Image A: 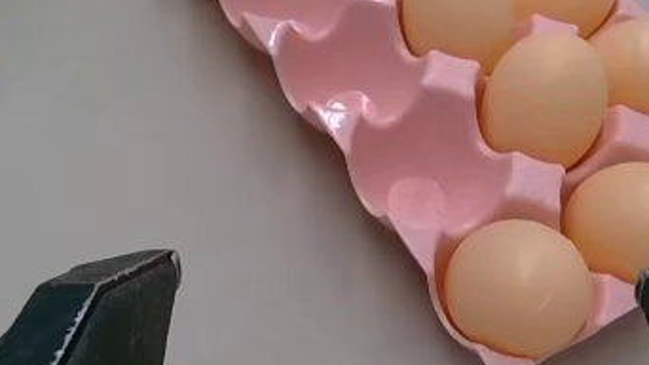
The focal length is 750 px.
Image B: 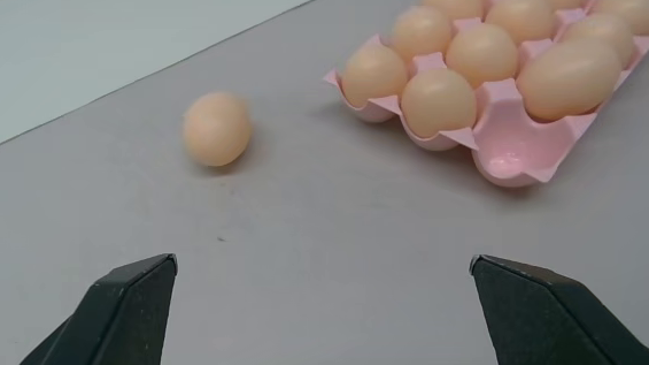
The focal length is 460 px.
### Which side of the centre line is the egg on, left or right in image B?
left

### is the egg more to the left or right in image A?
right

